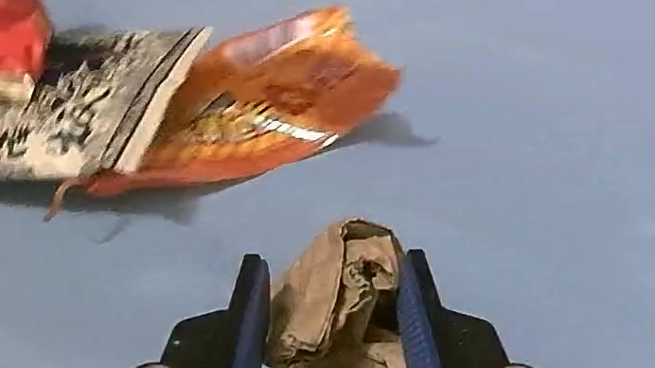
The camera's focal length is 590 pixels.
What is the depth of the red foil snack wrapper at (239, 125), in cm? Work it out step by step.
True size ≈ 5.4 cm
Edges: (213, 49), (256, 174)
Size in the image = √((256 − 213)² + (174 − 49)²) = 132 px
Distance = focal length × true size / size in the image = 590 × 5.4 / 132 = 24.1 cm
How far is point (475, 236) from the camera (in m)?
0.214
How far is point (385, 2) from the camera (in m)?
0.331
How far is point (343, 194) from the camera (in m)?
0.230
